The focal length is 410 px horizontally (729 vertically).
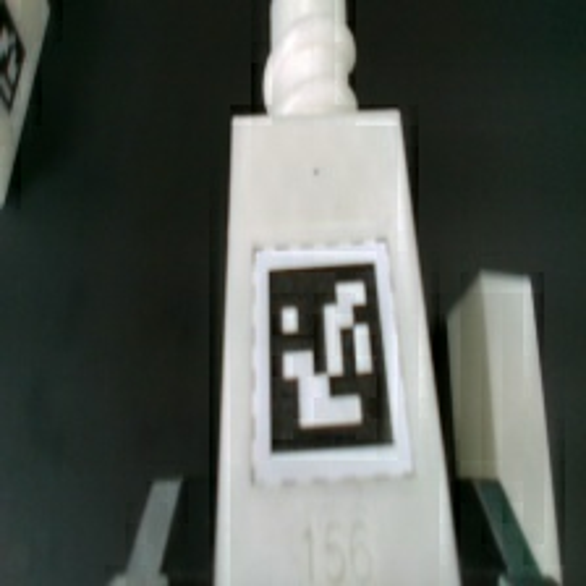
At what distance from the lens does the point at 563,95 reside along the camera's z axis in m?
0.222

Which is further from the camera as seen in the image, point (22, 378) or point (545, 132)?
point (545, 132)

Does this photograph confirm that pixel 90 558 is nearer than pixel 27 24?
Yes

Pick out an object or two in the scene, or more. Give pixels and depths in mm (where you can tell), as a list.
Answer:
- white block (490,380): 149 mm
- white tagged leg (323,197)

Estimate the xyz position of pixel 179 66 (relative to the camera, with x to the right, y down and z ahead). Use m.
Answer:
(-0.056, -0.059, 0.196)

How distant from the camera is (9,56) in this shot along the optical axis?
17.0cm

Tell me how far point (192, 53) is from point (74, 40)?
0.175 ft

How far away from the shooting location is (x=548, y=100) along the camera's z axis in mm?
220

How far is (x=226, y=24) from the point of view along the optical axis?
0.673ft

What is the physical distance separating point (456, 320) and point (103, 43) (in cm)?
17.4

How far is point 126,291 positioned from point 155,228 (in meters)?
0.019

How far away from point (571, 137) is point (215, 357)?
193mm

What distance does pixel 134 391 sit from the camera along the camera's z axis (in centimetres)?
16.2

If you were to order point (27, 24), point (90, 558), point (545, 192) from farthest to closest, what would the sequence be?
point (545, 192), point (27, 24), point (90, 558)

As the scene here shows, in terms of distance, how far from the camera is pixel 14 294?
164mm

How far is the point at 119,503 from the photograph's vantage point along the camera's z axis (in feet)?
0.503

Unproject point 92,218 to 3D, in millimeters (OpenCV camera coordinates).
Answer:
(-86, -17, 174)

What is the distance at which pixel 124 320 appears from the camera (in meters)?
0.167
